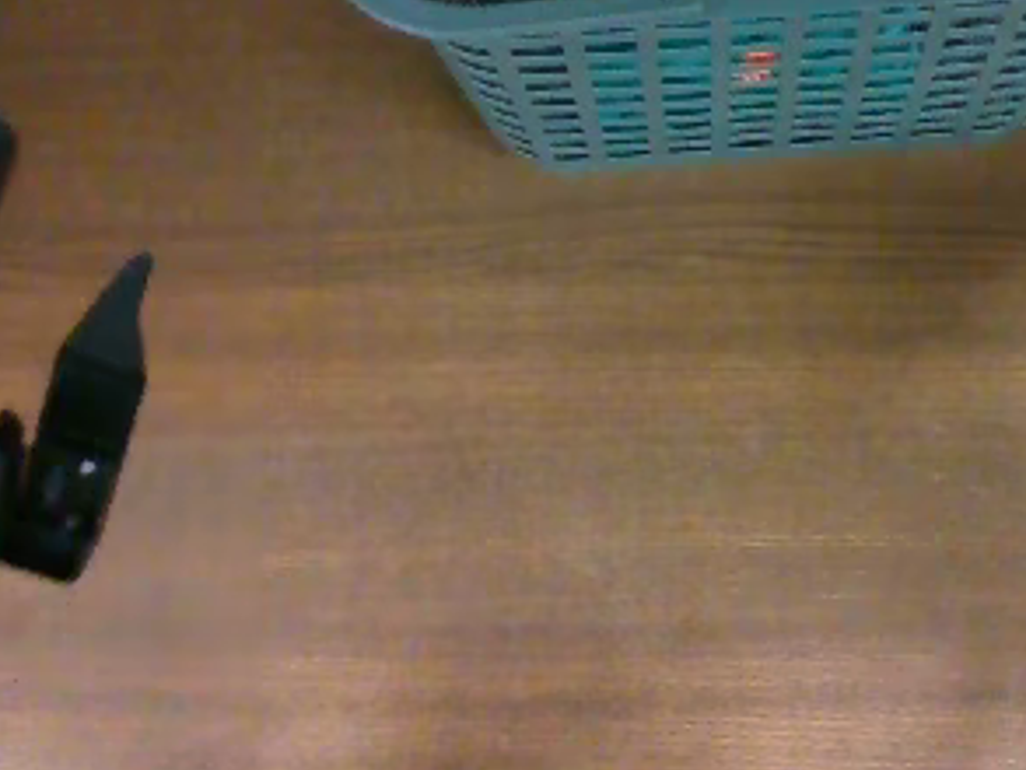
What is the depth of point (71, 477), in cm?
38.4
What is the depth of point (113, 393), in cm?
37.5
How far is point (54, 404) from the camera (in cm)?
37.8
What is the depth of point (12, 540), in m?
0.401
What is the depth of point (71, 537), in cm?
39.8
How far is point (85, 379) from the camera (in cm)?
37.3
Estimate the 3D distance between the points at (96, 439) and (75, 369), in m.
0.022
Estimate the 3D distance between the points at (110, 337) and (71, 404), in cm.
1.9
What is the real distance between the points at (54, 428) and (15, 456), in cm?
2.0
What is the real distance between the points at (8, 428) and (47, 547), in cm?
5.9
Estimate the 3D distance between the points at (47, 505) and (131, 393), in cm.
4.3
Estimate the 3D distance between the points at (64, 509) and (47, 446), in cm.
2.2
